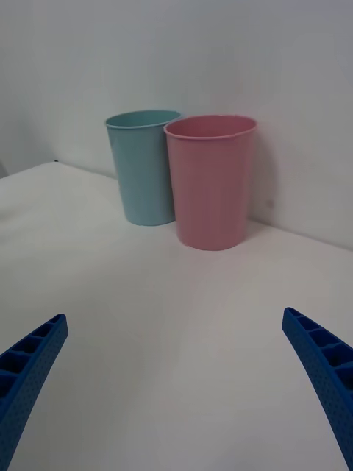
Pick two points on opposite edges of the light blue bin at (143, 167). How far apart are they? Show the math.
True size ≈ 26.3 cm
Opposite edges: (143, 111), (143, 225)
Apparent size = 225 - 111 = 114 px
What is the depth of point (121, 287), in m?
0.500
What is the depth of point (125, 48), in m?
0.655
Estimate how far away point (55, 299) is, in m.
0.487
